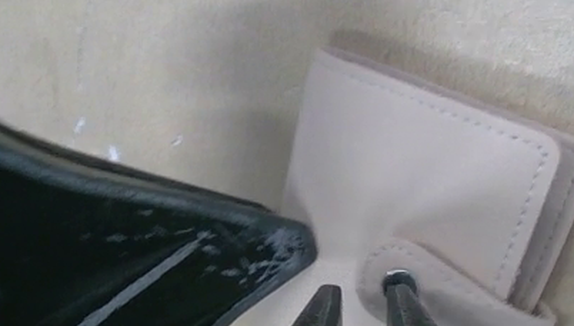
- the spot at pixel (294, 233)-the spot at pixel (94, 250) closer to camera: The spot at pixel (94, 250).
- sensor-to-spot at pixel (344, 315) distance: 17.8 cm.
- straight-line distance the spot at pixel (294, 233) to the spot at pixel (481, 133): 5.8 cm.
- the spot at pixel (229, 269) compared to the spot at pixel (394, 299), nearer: The spot at pixel (394, 299).
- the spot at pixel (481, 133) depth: 14.3 cm.
